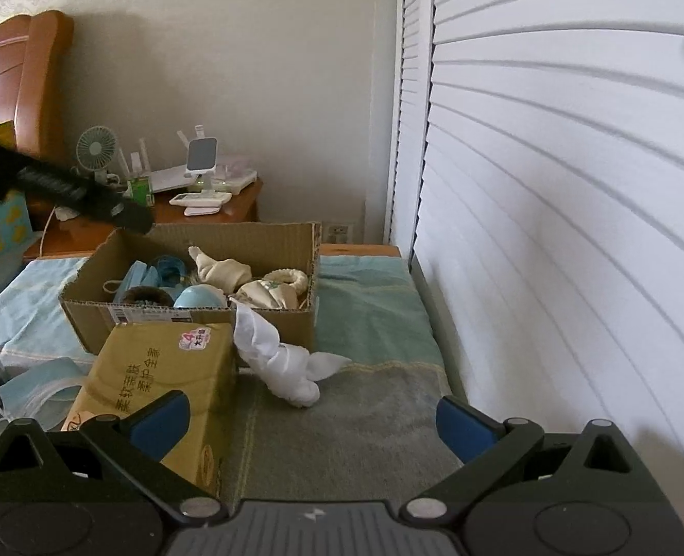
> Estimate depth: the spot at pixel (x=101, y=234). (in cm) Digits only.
67.1
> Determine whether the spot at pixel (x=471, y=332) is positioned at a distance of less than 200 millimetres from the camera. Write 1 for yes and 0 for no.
0
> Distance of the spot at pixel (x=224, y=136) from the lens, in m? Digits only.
0.907
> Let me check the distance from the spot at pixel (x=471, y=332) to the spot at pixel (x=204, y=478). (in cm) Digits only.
22.8
